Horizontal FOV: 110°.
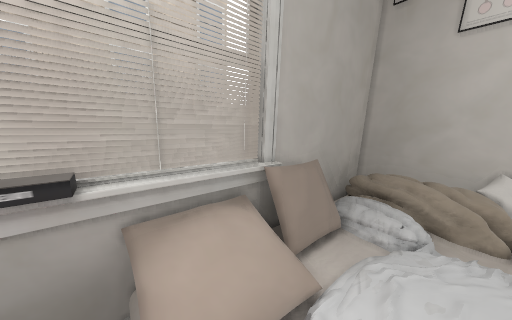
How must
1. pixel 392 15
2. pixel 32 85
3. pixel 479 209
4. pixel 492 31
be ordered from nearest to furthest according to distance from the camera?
pixel 32 85 → pixel 479 209 → pixel 492 31 → pixel 392 15

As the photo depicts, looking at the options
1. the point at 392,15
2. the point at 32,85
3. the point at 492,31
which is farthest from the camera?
the point at 392,15

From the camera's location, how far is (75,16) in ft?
1.801

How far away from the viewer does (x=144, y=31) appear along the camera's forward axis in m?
0.652

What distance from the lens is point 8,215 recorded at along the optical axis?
0.513 m

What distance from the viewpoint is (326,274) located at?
821 mm

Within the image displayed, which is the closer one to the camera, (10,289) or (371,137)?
(10,289)

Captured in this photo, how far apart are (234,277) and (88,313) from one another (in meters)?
0.622

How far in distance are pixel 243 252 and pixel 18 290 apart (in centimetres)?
70.3

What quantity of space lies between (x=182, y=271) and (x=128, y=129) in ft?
1.755

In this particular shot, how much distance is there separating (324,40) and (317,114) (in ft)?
1.599

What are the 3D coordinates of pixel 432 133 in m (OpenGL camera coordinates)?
(1.410, 0.212, -1.450)

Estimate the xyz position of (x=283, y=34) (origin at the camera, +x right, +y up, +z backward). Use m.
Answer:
(0.153, 0.698, -1.010)

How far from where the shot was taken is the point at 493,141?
1220 mm

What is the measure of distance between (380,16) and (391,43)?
0.924ft

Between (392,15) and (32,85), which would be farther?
(392,15)

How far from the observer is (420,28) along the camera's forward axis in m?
1.446

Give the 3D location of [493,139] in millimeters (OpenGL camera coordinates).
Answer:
(1596, 138, -1220)

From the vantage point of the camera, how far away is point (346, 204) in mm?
1258

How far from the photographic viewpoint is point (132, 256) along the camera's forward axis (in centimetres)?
60.3

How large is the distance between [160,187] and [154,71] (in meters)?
0.442

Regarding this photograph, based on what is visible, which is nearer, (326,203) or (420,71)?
(326,203)

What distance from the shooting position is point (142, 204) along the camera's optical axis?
716 mm
